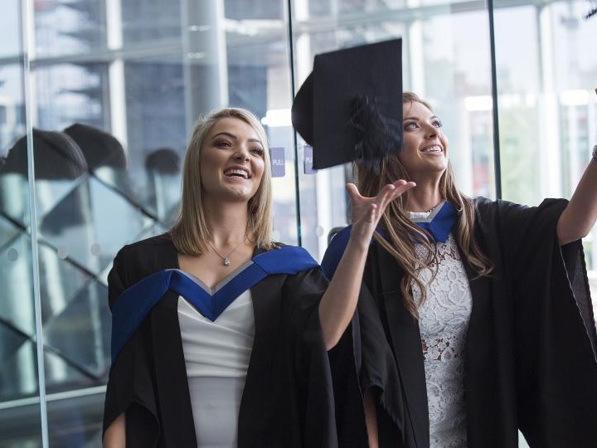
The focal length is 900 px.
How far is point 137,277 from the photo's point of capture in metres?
2.26

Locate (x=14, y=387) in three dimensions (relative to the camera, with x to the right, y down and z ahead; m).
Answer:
(-1.30, 0.74, 4.08)

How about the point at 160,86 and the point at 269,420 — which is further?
the point at 160,86

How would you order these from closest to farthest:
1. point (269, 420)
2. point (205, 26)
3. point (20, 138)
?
point (269, 420)
point (20, 138)
point (205, 26)

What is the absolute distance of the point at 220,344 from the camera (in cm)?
214

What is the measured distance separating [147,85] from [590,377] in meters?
3.17

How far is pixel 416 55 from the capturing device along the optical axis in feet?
15.2

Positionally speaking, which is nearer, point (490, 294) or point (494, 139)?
point (490, 294)

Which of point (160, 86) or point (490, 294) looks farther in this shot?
point (160, 86)

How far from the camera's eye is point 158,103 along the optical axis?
188 inches

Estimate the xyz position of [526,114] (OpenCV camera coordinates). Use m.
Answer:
(1.24, -0.60, 4.92)

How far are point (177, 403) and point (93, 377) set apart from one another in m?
2.83

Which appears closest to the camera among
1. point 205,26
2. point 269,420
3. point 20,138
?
point 269,420

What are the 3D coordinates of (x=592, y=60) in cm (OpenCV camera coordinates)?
(180, -100, 553)

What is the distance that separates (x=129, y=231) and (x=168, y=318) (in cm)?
281

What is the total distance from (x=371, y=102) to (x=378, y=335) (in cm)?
59

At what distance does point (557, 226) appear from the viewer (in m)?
2.39

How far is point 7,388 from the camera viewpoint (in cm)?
405

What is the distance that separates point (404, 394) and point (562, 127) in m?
3.19

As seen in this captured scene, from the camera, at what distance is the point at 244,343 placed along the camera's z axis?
2.15 metres

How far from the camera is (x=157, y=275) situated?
7.22ft

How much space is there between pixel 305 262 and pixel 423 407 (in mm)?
478

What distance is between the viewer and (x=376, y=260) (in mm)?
2425
